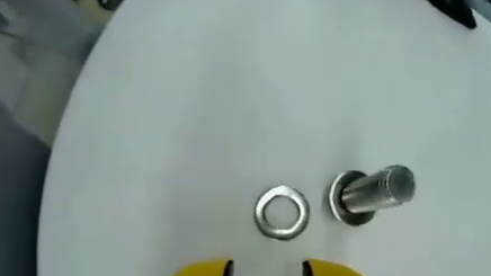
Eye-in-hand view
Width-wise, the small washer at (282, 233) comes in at 3.5 cm.
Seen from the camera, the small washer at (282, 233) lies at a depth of 14.6 cm.
